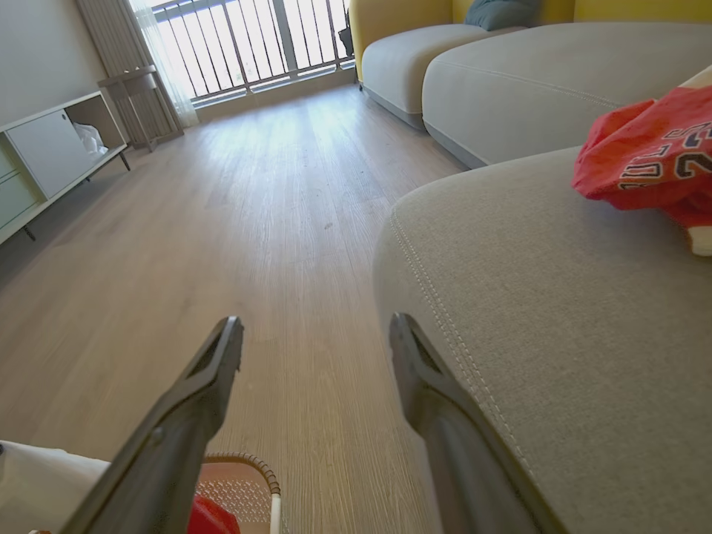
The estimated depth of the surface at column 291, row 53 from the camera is 308 cm.
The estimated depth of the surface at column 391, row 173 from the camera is 139 cm.
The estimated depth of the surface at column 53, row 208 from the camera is 186 cm.
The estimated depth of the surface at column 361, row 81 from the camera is 249 cm.
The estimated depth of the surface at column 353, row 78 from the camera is 313 cm.
